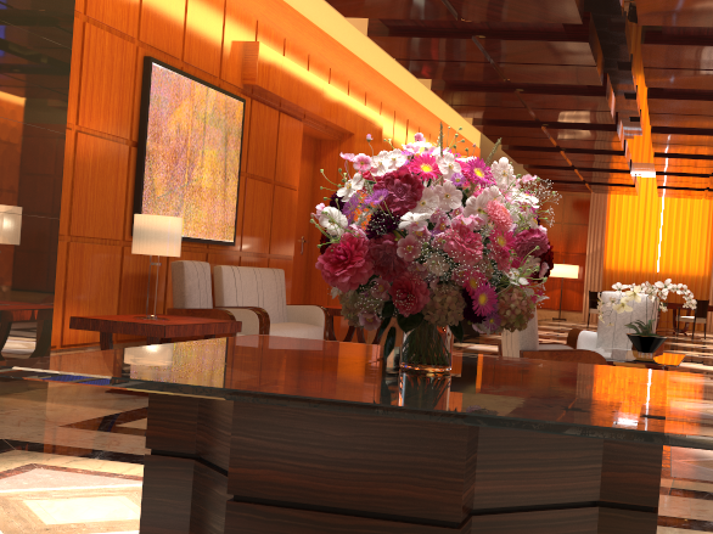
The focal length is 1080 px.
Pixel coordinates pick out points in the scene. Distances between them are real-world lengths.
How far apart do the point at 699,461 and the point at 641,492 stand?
412 centimetres

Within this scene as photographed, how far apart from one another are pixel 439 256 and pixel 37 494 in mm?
2481

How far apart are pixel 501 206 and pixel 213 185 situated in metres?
7.69

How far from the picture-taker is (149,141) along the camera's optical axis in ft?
29.3

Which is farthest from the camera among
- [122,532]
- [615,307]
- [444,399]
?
[615,307]

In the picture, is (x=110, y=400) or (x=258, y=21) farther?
(x=258, y=21)

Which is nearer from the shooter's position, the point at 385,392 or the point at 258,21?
the point at 385,392

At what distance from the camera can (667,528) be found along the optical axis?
4.48m

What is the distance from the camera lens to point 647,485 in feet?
8.17

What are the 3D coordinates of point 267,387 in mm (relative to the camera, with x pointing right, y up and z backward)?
(-186, -252, -2274)

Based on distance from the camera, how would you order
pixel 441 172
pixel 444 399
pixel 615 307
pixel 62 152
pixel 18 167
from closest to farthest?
pixel 444 399, pixel 441 172, pixel 18 167, pixel 62 152, pixel 615 307

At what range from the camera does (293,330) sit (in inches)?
414

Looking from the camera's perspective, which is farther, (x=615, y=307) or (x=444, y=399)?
(x=615, y=307)

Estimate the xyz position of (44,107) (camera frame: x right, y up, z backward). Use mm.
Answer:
(-2099, 1075, -7505)

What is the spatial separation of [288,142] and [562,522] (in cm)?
998

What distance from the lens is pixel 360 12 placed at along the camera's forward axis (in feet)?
31.8

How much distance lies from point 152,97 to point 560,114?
7.09 meters

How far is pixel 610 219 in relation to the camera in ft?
95.4

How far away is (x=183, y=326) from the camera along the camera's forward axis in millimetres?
7471

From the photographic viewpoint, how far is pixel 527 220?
2796 mm

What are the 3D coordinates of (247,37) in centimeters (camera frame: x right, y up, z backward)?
(-107, 228, -1086)

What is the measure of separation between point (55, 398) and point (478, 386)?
17.2 feet

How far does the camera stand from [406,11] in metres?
9.48
